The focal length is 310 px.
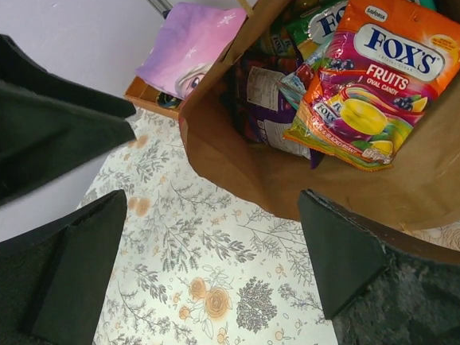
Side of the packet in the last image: right.
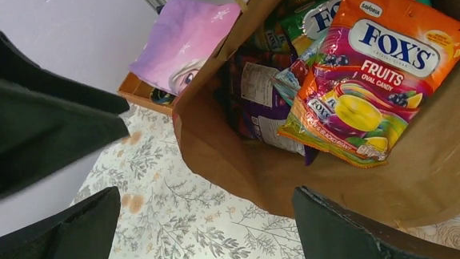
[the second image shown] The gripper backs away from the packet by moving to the left.
